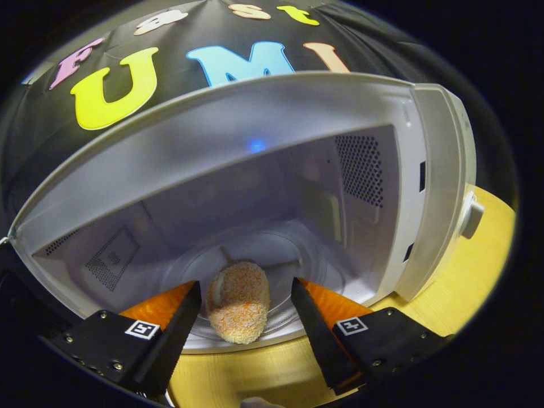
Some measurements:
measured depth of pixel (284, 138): 2.6 inches
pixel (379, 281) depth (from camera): 5.5 inches
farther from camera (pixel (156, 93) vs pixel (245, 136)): pixel (156, 93)
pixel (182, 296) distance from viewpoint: 4.1 inches
